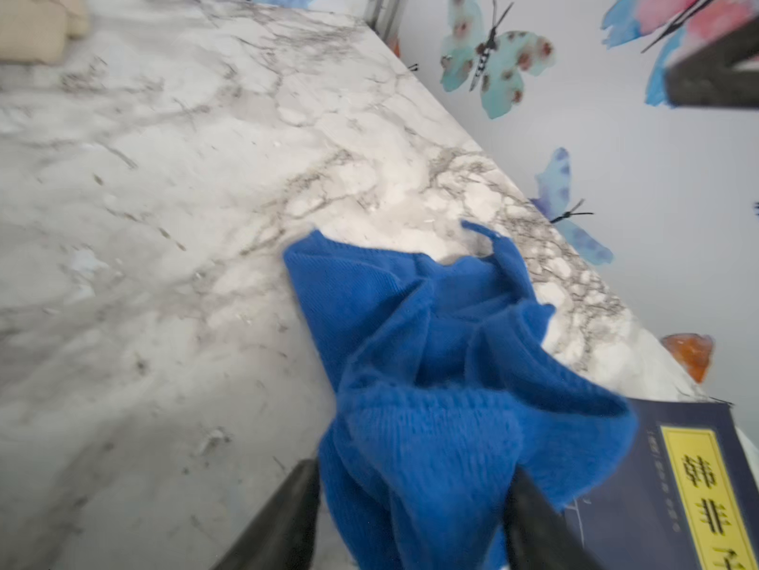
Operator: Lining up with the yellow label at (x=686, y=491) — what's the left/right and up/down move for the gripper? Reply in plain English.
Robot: Go 17.3 cm right and 10.1 cm down.
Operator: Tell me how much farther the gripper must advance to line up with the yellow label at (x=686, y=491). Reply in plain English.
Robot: 5.9 cm forward.
